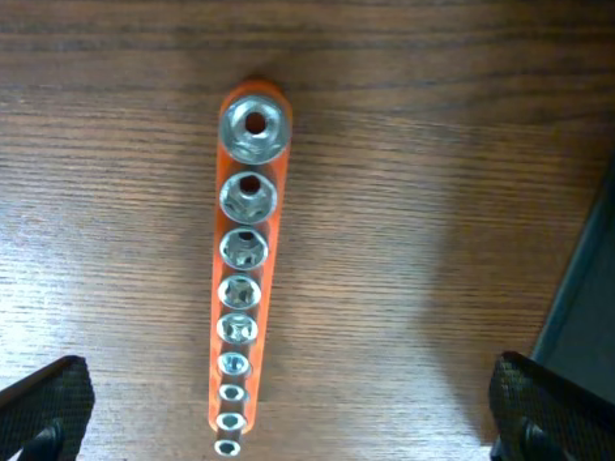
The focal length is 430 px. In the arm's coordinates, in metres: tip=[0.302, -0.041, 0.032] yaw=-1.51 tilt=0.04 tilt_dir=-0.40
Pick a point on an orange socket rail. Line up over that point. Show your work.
Orange socket rail: at (244, 273)
Where the gripper would land: (289, 274)
Error right in the image ≈ -0.011 m
Error up in the image ≈ 0.013 m
Image right, in the arm's axes = (cos(yaw), sin(yaw)) = (cos(-1.51), sin(-1.51)) = (0.061, -0.998)
Image up, in the arm's axes = (-sin(yaw), cos(yaw)) = (0.998, 0.061)
Move = error right × image right + error up × image up = -0.011 × (0.061, -0.998) + 0.013 × (0.998, 0.061) = (0.012, 0.012) m
Goal = tip + move = (0.302, -0.041) + (0.012, 0.012) = (0.314, -0.029) m
Distance to move = √(0.012² + 0.012²) = 0.017 m
Lined up already (within 0.02 m)? 0.017 < 0.02, so yes
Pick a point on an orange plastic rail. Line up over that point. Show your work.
Orange plastic rail: at (276, 226)
Where the gripper would land: (289, 274)
Error right in the image ≈ -0.004 m
Error up in the image ≈ 0.023 m
Image right, in the arm's axes = (cos(yaw), sin(yaw)) = (cos(-1.51), sin(-1.51)) = (0.061, -0.998)
Image up, in the arm's axes = (-sin(yaw), cos(yaw)) = (0.998, 0.061)
Move = error right × image right + error up × image up = -0.004 × (0.061, -0.998) + 0.023 × (0.998, 0.061) = (0.023, 0.005) m
Goal = tip + move = (0.302, -0.041) + (0.023, 0.005) = (0.325, -0.036) m
Distance to move = √(0.023² + 0.005²) = 0.024 m
Lined up already (within 0.02 m)? 0.024 ≥ 0.02, so no
